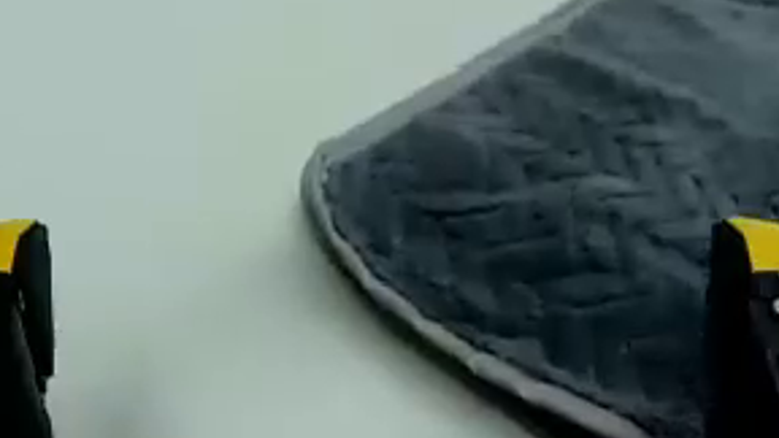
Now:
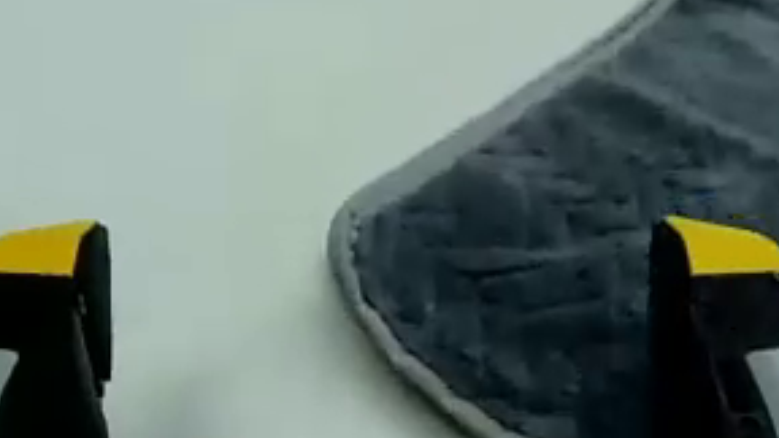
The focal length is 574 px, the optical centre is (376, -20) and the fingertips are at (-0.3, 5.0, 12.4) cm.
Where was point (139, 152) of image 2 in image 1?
[111, 127]
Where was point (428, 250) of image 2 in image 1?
[396, 196]
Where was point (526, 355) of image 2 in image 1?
[491, 284]
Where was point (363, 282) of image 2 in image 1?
[335, 217]
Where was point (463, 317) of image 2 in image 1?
[430, 250]
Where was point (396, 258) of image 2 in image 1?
[365, 200]
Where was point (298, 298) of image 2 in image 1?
[273, 237]
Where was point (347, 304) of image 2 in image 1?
[320, 236]
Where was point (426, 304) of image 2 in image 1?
[393, 238]
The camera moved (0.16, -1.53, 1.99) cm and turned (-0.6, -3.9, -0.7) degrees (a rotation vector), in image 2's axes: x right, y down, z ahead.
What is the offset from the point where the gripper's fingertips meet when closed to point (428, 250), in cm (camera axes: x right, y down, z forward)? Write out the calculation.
Match in image 1: (396, 196)
Lens distortion: too large to triangulate
Depth by eye ≈ 17.3 cm
Right of the camera ≈ 1.7 cm
Down from the camera ≈ 8.9 cm
Offset = (right, down, depth) - fingertips = (1.7, 8.9, 17.3) - (-0.3, 5.0, 12.4) = (2.0, 3.9, 4.9) cm
Between the fingers? no
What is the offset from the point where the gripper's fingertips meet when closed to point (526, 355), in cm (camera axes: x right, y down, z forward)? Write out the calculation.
Match in image 1: (491, 284)
Lens distortion: too large to triangulate
Depth by eye ≈ 13.6 cm
Right of the camera ≈ 4.3 cm
Down from the camera ≈ 10.8 cm
Offset = (right, down, depth) - fingertips = (4.3, 10.8, 13.6) - (-0.3, 5.0, 12.4) = (4.6, 5.8, 1.2) cm
Between the fingers? no
